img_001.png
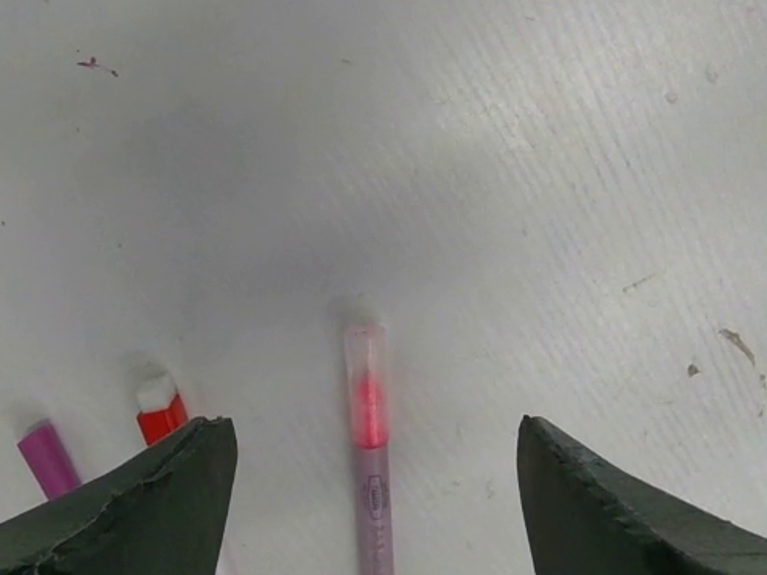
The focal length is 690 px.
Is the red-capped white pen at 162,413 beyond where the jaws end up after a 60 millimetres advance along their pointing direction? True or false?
false
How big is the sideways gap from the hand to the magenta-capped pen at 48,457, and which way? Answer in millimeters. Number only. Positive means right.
-110
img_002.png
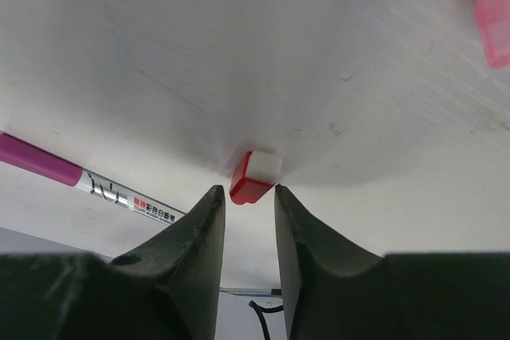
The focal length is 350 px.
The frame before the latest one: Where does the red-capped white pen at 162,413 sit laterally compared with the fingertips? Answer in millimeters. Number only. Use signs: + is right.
-68
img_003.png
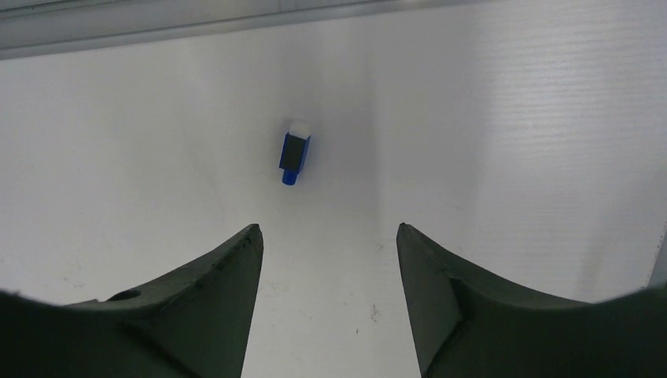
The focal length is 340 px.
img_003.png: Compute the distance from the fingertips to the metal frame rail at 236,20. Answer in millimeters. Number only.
138
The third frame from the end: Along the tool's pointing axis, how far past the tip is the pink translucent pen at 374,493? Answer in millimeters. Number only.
28
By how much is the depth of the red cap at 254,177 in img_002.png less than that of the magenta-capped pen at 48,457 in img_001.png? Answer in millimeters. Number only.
90
